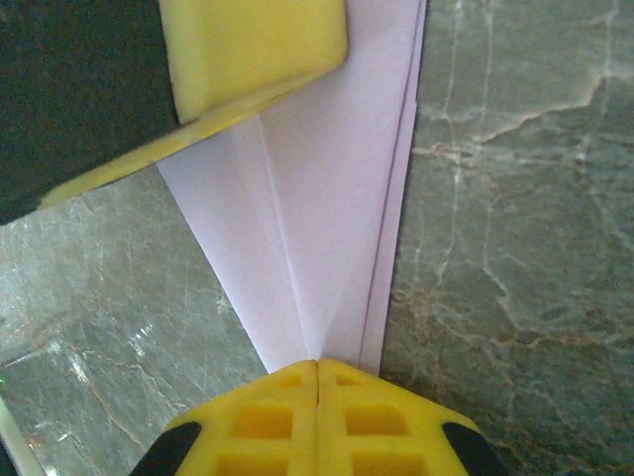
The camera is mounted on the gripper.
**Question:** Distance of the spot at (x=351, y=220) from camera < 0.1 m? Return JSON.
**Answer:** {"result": true}

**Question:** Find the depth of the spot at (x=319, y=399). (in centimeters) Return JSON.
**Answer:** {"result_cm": 7.2}

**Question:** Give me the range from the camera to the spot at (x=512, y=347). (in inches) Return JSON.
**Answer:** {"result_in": 2.7}

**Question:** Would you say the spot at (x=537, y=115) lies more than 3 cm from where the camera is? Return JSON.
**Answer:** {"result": true}

